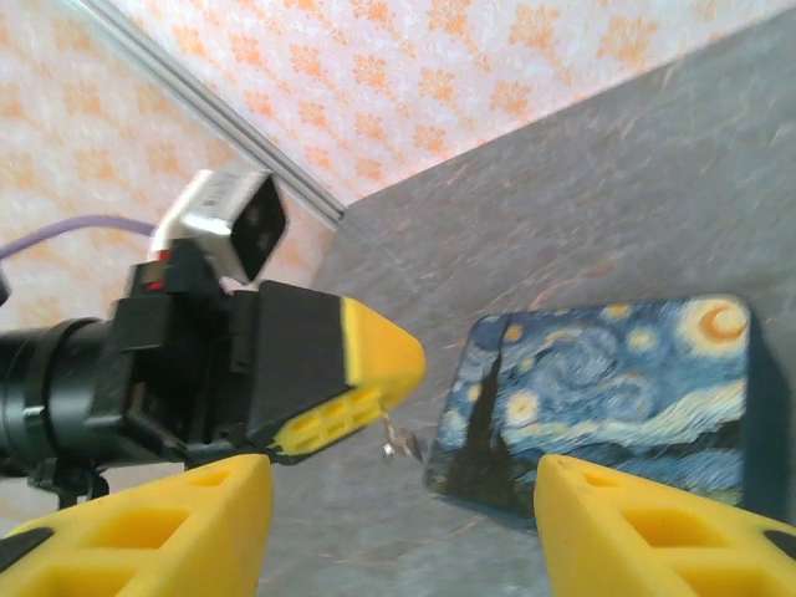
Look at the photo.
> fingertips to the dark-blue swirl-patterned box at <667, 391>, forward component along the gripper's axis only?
4.7 in.
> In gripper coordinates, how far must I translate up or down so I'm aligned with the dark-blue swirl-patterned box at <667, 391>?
Down: 2.8 in.
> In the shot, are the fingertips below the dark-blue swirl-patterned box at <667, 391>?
Yes.
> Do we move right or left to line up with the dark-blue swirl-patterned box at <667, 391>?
Right.
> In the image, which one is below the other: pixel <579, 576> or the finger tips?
Pixel <579, 576>.
